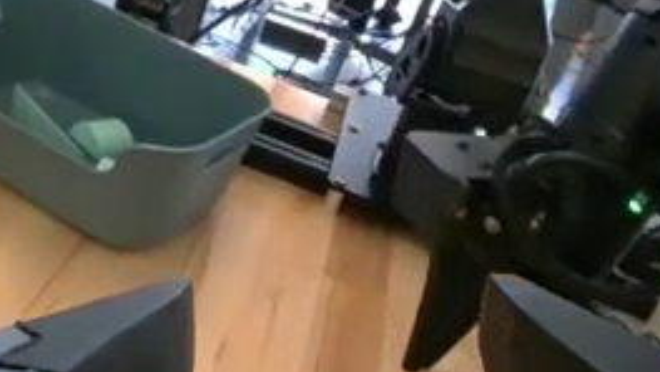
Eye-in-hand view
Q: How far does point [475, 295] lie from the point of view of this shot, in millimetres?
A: 419 mm.
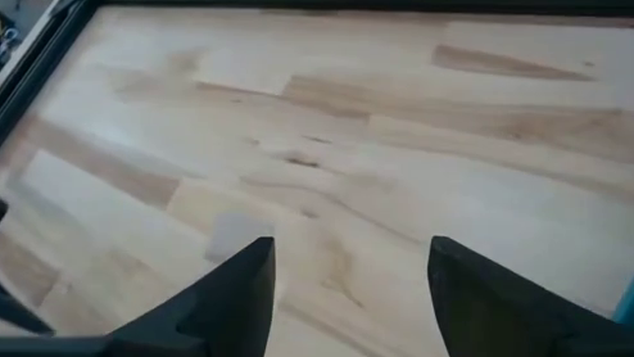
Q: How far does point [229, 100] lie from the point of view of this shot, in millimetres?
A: 390 mm.
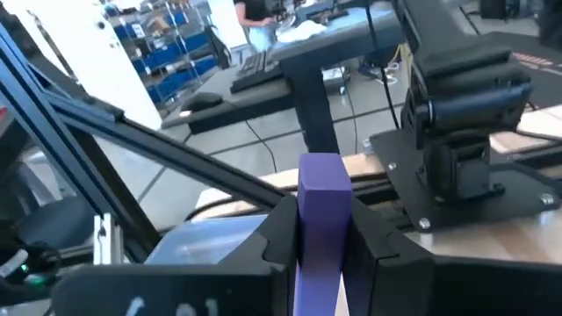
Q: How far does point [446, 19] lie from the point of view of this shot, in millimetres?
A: 265 mm.
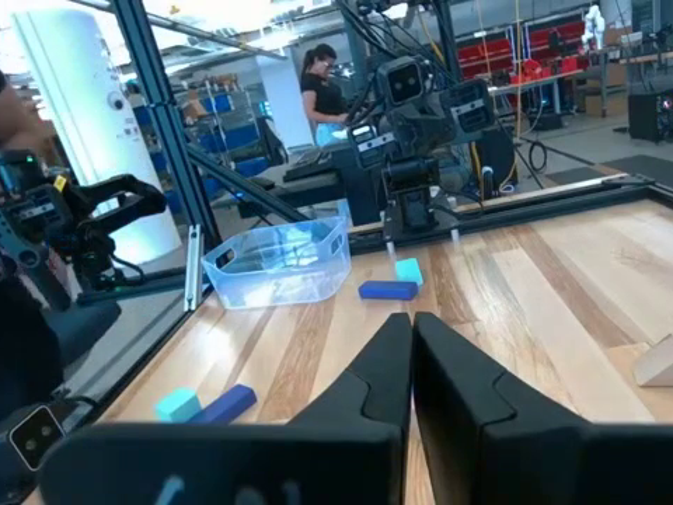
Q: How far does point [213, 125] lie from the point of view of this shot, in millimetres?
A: 4368 mm.
